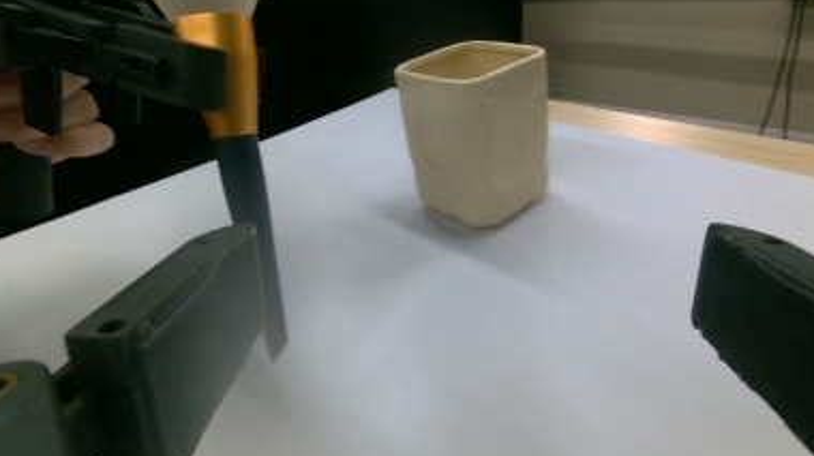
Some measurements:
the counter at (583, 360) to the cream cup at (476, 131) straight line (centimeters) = 14.1
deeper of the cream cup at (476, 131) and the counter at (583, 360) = cream cup
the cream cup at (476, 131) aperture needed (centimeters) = 9.6
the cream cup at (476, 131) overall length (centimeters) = 13.6
